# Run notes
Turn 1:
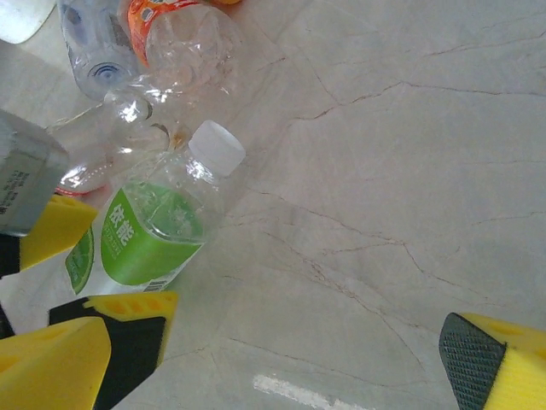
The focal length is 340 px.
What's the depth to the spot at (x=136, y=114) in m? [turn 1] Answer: 0.228 metres
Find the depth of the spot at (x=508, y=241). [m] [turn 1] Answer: 0.142 metres
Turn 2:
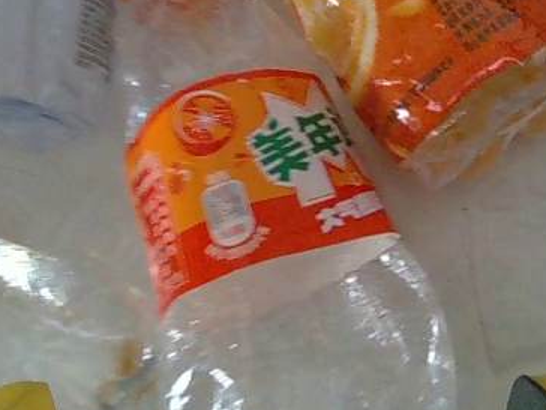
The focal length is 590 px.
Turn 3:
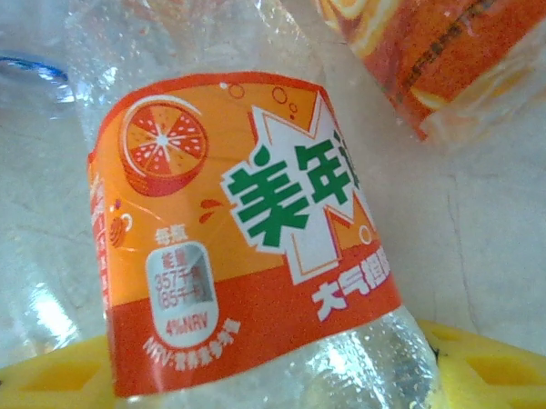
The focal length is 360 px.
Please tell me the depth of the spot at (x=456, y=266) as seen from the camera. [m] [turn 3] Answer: 0.097 metres
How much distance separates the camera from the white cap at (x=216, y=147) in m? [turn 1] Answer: 0.209 metres
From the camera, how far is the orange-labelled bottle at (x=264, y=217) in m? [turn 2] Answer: 0.116 metres
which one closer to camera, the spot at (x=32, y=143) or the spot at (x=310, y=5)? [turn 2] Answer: the spot at (x=310, y=5)
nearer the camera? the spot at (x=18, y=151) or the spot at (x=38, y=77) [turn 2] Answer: the spot at (x=38, y=77)
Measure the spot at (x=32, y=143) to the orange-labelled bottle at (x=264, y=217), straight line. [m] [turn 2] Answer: 0.113 metres
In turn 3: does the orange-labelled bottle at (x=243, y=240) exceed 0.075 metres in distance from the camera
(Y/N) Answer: N
